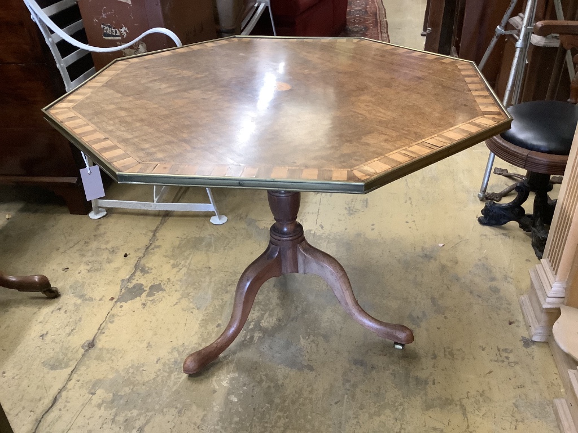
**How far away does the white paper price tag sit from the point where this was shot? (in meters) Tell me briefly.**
Close to 2.1 m.

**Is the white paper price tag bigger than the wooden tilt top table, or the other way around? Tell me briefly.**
The wooden tilt top table is bigger.

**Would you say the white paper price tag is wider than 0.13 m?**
no

